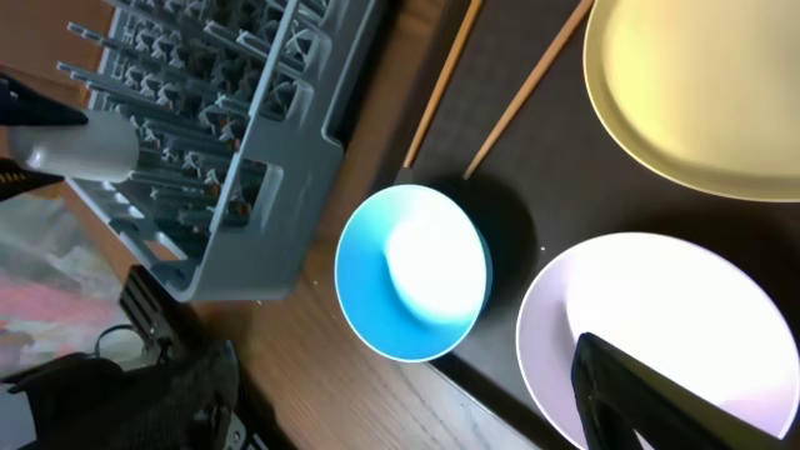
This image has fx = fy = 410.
sideways and vertical correction to aim the gripper at the grey dish rack near [226, 74]? -> left: 192 millimeters, up: 35 millimeters
Looking down the gripper's axis, how far ahead of the tips is the round pale-yellow plate near [693, 60]? -> 180 millimeters
Check whether the end effector's approach axis comes within 40 millimeters of the light-blue bowl near [413, 251]. -> no
Left or right of the gripper: the round pale-yellow plate near [693, 60]? -> right
Distance from the jaw tips to the grey dish rack near [226, 74] along the approach axis? -> 404 millimeters
What distance along the pointing axis separates the jaws from the light-blue bowl near [413, 251]? -> 210 millimeters
